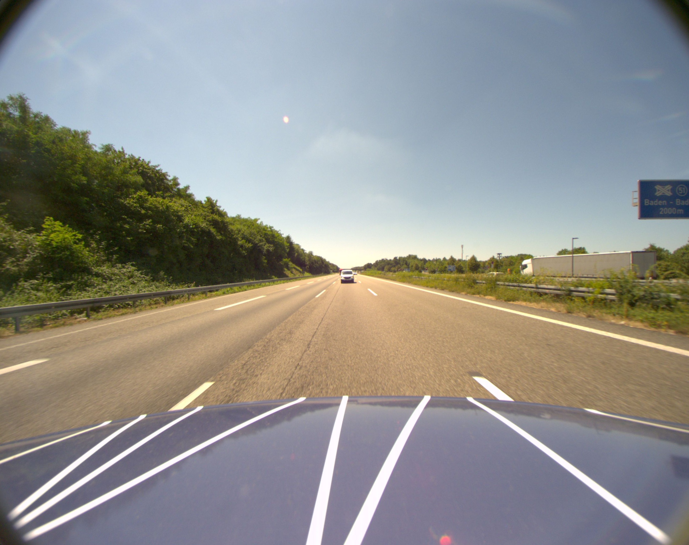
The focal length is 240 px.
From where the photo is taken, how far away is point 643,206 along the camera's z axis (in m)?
18.3

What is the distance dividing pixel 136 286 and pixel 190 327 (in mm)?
11281

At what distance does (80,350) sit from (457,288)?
1708 cm

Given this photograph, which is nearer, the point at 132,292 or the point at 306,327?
the point at 306,327

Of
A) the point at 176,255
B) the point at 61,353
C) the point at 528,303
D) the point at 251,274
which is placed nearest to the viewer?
the point at 61,353

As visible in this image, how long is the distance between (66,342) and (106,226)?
1472 cm

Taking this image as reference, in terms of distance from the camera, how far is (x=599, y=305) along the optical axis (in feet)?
25.8

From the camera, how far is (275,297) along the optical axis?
16.5m

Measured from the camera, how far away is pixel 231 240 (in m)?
31.1

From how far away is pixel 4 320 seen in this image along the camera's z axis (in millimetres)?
6699

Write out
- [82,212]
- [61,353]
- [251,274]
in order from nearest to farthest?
[61,353] < [82,212] < [251,274]

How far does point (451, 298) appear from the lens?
43.7ft

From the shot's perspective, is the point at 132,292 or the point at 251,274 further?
the point at 251,274

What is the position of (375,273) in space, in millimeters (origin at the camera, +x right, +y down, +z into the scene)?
(8448, -578, 68094)

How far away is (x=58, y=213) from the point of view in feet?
48.9

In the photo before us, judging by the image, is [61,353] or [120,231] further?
[120,231]

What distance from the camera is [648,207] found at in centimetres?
1832

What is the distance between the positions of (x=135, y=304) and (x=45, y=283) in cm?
333

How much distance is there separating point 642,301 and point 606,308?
0.79 meters

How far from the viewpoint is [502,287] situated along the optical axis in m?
12.8

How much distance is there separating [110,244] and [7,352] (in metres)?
15.4

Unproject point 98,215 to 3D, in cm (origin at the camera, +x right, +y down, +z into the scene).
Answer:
(-1775, -428, 1733)

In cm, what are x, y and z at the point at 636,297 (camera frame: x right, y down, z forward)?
(786, 61, 654)
